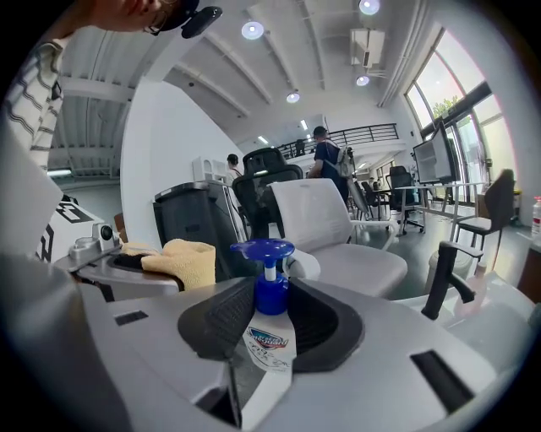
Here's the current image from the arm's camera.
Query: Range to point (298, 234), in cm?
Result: Roughly 65.4 centimetres.
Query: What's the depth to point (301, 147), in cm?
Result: 539.9 centimetres or so.
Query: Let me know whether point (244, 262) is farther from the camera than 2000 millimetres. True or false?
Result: False
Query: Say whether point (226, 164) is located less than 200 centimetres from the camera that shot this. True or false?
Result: False
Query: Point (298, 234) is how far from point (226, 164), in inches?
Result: About 105.9 inches, straight-line.
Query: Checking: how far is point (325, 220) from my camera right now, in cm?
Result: Maybe 73.5 centimetres.
